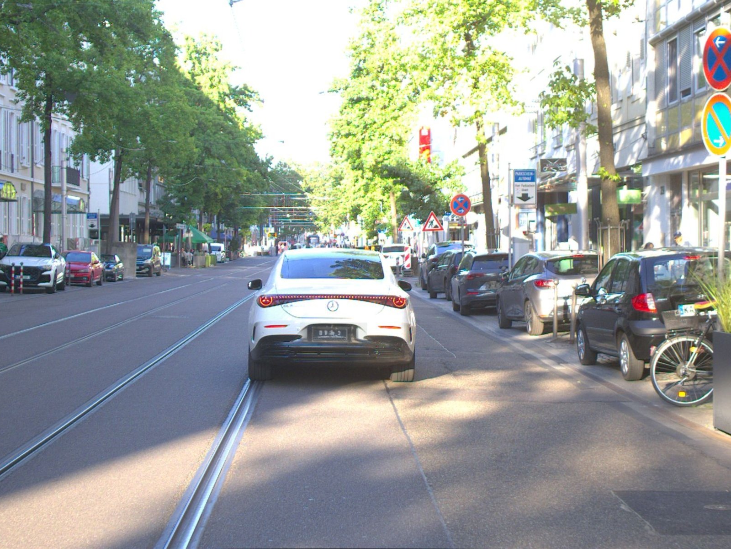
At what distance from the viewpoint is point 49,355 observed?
2114cm

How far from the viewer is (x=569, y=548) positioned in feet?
26.2

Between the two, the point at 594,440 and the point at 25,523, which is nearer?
the point at 25,523

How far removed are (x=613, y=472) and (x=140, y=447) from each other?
344 centimetres

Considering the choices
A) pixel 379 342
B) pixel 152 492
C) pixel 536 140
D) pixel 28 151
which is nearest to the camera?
pixel 152 492

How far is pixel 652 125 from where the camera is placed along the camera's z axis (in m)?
40.5

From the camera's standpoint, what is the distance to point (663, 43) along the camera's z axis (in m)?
38.9

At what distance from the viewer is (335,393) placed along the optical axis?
15.9 m

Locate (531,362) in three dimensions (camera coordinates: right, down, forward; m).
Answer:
(2.23, 1.17, 21.08)

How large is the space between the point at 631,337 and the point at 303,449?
7781 mm

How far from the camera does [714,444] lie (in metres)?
12.7

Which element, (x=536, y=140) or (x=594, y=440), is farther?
(x=536, y=140)

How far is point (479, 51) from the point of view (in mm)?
42930

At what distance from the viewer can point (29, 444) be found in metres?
11.8

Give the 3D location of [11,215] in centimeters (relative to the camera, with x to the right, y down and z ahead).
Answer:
(-1608, -265, 7088)

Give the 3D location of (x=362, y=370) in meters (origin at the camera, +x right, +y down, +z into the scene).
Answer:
(-0.03, 0.99, 16.24)

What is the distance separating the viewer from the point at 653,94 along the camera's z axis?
136 ft

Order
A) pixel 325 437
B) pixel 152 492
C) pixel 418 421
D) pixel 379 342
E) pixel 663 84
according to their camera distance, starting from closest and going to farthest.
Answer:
pixel 152 492 < pixel 325 437 < pixel 418 421 < pixel 379 342 < pixel 663 84

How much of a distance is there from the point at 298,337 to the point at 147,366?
409 cm

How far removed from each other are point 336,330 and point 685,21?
2344 cm

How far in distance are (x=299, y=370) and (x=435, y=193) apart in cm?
4381

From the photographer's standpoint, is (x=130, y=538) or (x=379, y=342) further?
(x=379, y=342)

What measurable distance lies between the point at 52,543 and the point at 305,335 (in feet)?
26.5
